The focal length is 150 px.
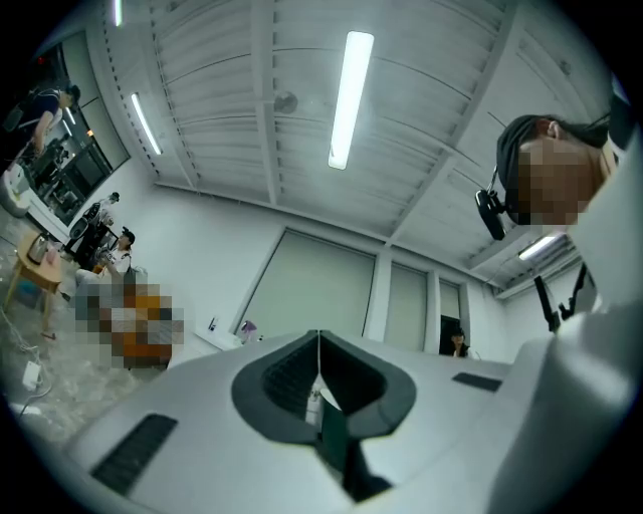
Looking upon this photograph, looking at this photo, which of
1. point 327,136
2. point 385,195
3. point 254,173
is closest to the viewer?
point 327,136

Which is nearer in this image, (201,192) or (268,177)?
(268,177)

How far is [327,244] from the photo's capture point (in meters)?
2.402

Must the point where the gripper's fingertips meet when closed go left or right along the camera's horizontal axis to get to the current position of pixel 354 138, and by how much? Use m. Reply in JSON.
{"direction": "right", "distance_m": 0.345}

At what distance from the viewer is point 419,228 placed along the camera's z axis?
1.997 metres

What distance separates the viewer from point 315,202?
2.213 metres

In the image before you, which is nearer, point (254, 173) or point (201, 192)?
point (254, 173)

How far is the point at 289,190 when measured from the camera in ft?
7.070

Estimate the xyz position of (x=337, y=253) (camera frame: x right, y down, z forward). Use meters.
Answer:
(0.268, -0.073, 2.344)

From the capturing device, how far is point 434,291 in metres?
2.035

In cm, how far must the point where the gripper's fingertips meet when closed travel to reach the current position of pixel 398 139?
179.5

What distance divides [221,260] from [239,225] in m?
0.643

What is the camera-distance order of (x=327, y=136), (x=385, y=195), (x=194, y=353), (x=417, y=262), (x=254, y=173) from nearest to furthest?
(x=194, y=353) < (x=327, y=136) < (x=385, y=195) < (x=254, y=173) < (x=417, y=262)

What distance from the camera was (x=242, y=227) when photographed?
86.44 inches

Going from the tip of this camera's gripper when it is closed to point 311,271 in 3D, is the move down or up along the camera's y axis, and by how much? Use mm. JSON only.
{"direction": "down", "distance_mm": 139}

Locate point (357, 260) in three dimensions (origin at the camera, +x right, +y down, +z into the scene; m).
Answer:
(0.583, 0.037, 2.326)

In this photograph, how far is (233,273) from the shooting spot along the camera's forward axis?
183.7 centimetres

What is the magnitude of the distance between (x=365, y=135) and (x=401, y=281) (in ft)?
6.828

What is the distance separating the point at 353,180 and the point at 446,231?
158.1 cm

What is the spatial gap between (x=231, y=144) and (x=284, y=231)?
1.545 m

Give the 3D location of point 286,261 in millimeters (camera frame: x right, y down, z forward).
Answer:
(-484, 49, 2186)

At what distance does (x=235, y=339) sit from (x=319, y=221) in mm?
1990

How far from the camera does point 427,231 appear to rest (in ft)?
6.530

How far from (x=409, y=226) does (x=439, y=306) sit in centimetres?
132.2

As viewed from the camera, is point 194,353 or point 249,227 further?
point 249,227

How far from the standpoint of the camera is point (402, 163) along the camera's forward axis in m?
1.365

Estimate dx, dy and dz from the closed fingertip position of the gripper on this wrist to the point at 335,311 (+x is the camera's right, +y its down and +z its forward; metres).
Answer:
(0.192, 0.653, 1.814)
